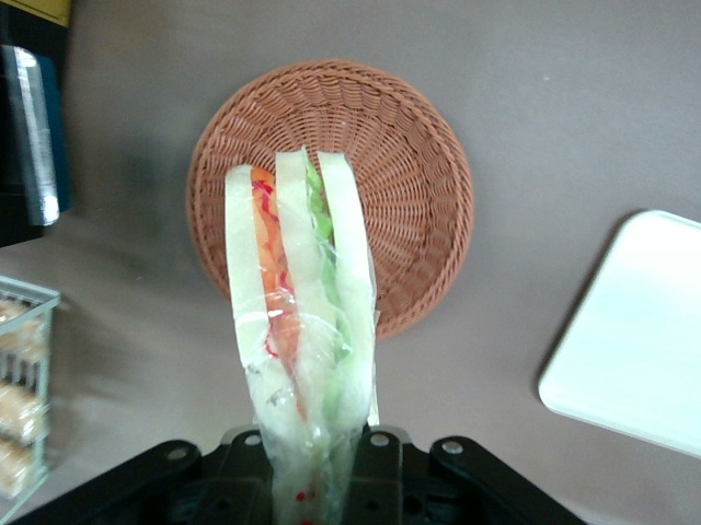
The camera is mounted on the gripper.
- the depth at the sandwich at pixel 301,328 (mm)? Answer in a sentence.
- The range from the camera to the sandwich at pixel 301,328 is 119 millimeters.
- depth of the point at 642,46
[mm] Answer in a sentence.
- The distance from the camera to the point at 642,46 is 413 millimeters.
- Need depth of the point at 284,346 from the camera. [mm] Answer in a sentence.
- Along the camera's viewing axis, the point at 284,346 is 118 millimeters out.
- Report the point-to-point distance between the point at 642,46 and the sandwich at pixel 301,328. [mm] Answer in a sentence.
- The direct distance between the point at 642,46 and the sandwich at pixel 301,328 works out to 478 millimeters.
- the point at 639,424 further than 300 millimeters from cam
- yes
- Guess how far the point at 455,77 is from the lens. [mm] Tell me briefly.
- The depth at the point at 455,77 is 434 millimeters.
- How far back from the lens is the point at 657,308 (mm)? Answer in a sentence.
- The camera sees the point at 657,308 at a depth of 488 millimeters.
